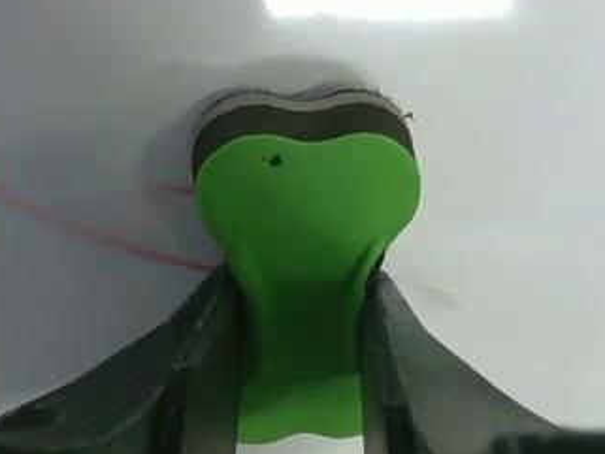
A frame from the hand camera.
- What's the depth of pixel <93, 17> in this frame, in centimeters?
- Approximately 12.2 cm
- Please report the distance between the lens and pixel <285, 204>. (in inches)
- Approximately 4.7 in
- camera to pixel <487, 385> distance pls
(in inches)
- Approximately 3.5 in
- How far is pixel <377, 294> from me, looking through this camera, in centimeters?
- Approximately 12.7 cm
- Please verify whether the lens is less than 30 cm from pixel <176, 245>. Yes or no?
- Yes
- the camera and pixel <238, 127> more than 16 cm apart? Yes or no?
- No
